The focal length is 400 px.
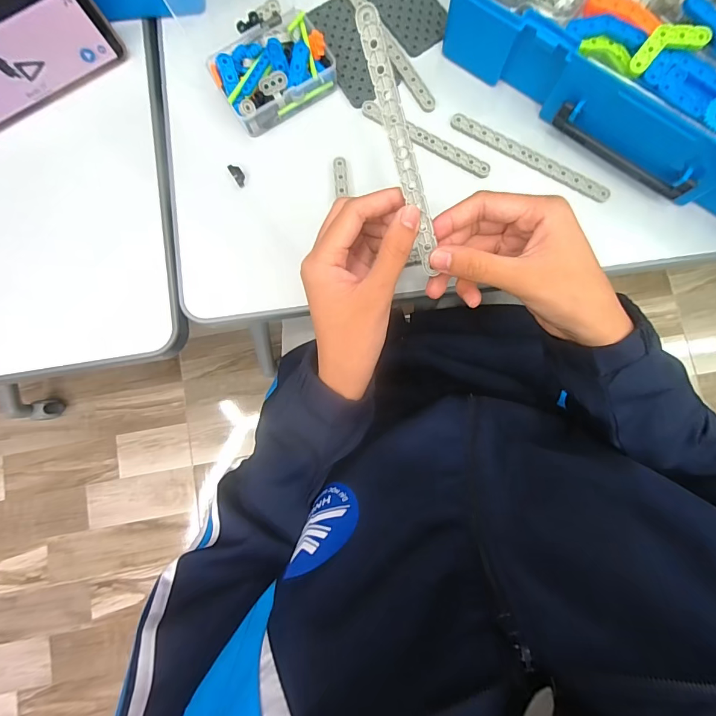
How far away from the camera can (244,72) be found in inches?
12.71

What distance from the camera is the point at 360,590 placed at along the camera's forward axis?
0.735 feet

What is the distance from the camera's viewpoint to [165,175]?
34.8 centimetres

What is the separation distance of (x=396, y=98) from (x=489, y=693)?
0.282 m

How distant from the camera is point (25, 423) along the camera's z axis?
3.065 ft

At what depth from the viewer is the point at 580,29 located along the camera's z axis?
0.269 metres

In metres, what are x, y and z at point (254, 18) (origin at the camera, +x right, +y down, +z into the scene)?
(-0.085, -0.282, 0.321)

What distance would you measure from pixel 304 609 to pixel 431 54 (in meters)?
0.431

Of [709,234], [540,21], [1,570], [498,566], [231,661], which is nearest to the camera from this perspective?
[231,661]

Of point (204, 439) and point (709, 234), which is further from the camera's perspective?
point (204, 439)

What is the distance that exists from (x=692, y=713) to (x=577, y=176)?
1.123 feet

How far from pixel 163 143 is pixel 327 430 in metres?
0.293

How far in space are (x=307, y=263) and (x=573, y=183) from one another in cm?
24.8

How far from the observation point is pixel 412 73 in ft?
1.103

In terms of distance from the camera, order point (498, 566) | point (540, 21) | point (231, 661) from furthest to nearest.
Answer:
1. point (540, 21)
2. point (498, 566)
3. point (231, 661)

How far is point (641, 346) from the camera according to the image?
24.7 cm

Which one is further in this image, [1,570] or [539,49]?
[1,570]

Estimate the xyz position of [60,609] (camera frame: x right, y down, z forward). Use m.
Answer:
(-0.655, 0.553, 0.943)

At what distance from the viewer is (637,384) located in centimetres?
25.7

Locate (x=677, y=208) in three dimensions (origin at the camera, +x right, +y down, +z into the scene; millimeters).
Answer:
(276, -129, 323)

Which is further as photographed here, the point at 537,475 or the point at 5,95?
the point at 5,95

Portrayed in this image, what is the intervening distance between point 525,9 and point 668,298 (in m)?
0.899

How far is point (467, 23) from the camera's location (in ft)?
0.989
